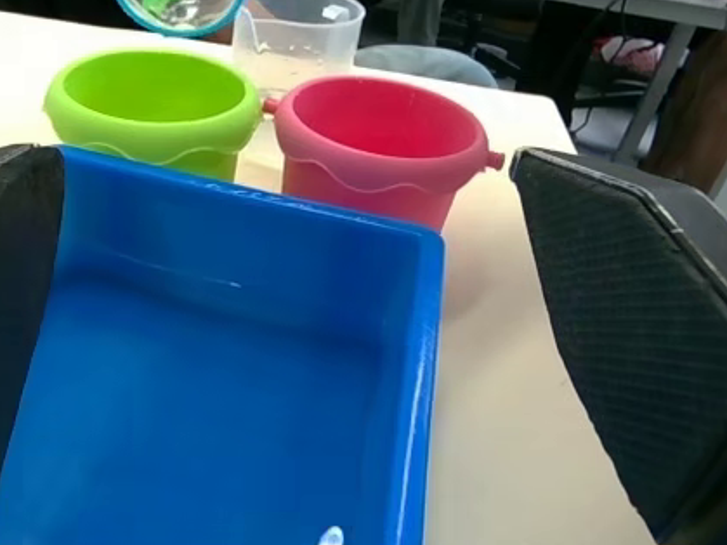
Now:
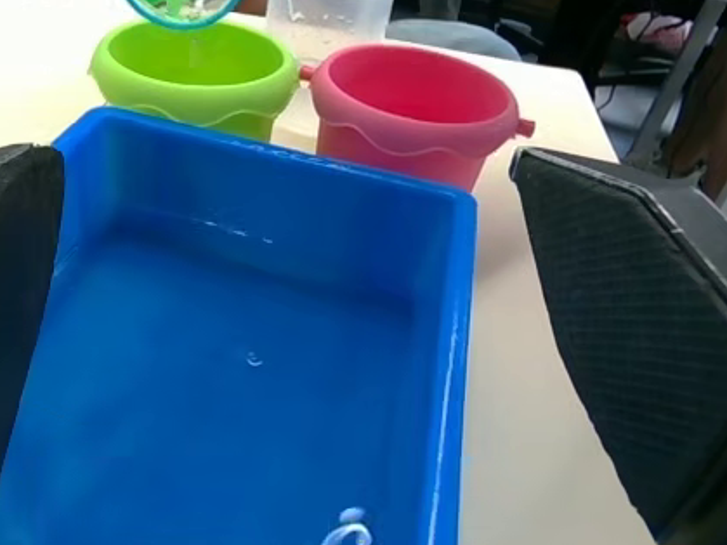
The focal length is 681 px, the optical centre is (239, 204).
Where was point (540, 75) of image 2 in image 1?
[511, 103]
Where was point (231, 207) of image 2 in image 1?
[191, 249]
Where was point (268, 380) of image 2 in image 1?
[226, 437]
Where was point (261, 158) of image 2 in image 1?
[221, 198]
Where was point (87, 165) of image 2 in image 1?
hidden
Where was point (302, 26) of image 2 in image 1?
[268, 57]
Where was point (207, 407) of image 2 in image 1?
[160, 468]
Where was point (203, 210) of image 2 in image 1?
[162, 253]
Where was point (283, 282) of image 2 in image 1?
[246, 327]
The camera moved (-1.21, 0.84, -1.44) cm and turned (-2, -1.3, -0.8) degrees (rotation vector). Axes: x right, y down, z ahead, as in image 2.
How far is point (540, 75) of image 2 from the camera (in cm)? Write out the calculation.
Match in image 1: (511, 103)
Lens distortion: small
Corrected for the turn = (511, 103) rotated by (2, 1.3, 0.8) degrees = (532, 81)
Disparity in x = 532 − 540 = -8 px, too small to triangulate
Depth by eye ≈ 69.1 cm
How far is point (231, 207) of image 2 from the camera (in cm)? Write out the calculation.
Match in image 1: (191, 249)
Lens distortion: small
Corrected for the turn = (191, 249) rotated by (2, 1.3, 0.8) degrees = (206, 225)
Disparity in x = 206 − 231 = -25 px
Pixels from centre = 206 − 239 = -33 px
Depth = (focal length × move right − pixels from centre × move ahead) ÷ disparity = (681 × (-1.21) − (-33) × (-1.44)) ÷ (-25) = (-824.01 − 47.52) ÷ (-25) = -871.53 ÷ (-25) = 34.9 cm
